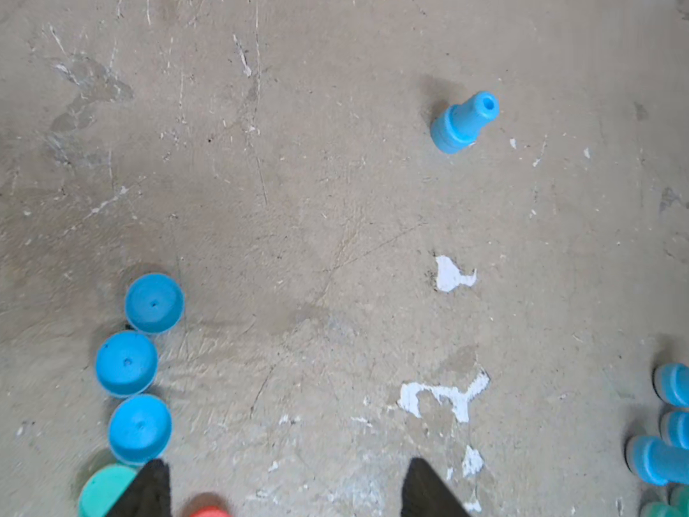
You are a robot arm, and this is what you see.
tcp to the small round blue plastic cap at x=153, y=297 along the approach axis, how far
10.5 cm
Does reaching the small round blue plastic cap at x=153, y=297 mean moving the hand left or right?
Left
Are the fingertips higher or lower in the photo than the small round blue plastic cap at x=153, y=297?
Lower
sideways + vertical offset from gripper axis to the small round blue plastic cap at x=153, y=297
Left 6.4 cm / down 2.4 cm
